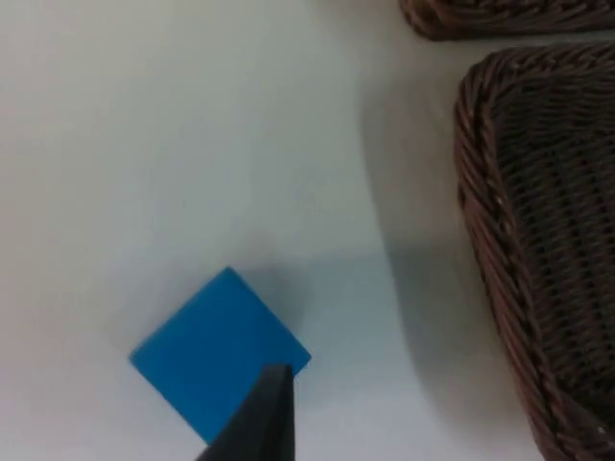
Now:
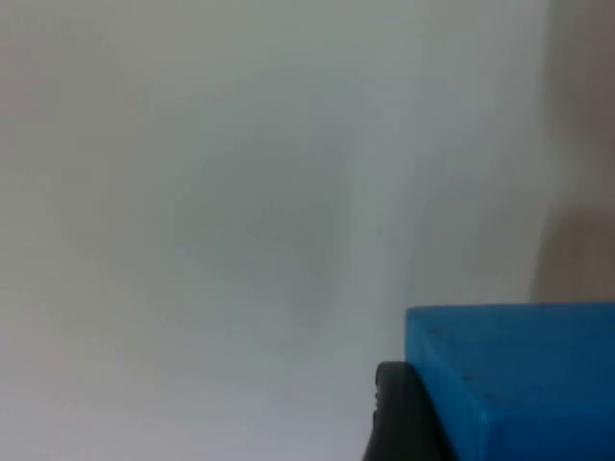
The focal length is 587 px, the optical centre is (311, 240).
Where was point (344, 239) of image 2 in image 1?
[189, 182]
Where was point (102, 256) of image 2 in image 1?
out of view
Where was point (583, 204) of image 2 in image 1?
[386, 74]
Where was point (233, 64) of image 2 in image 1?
[29, 73]
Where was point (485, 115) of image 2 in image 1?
[272, 32]
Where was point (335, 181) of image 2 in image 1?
[161, 137]
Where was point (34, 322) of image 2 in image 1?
out of view
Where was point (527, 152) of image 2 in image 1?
[320, 49]
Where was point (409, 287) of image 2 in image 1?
[261, 200]
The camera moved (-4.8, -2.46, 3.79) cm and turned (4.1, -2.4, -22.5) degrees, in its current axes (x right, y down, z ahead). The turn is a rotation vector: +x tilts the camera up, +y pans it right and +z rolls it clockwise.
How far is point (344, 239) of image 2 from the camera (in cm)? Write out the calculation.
In image 1: (189, 182)
Lens distortion: small
Corrected for the turn = (189, 182) rotated by (-4.1, 2.4, 22.5) degrees = (237, 187)
Parallax in x = 237 − 344 = -107 px
Pixels from centre = 237 − 311 = -74 px
Depth = (focal length × move right − pixels from centre × move ahead) ÷ parallax = (587 × (-4.8) − (-74) × 3.79) ÷ (-107) = (-2817.6 − (-280.46)) ÷ (-107) = -2537.14 ÷ (-107) = 23.7 cm
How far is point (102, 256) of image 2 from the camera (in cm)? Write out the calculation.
In image 1: out of view, so can't triangulate
Estimated depth ≈ 21.1 cm
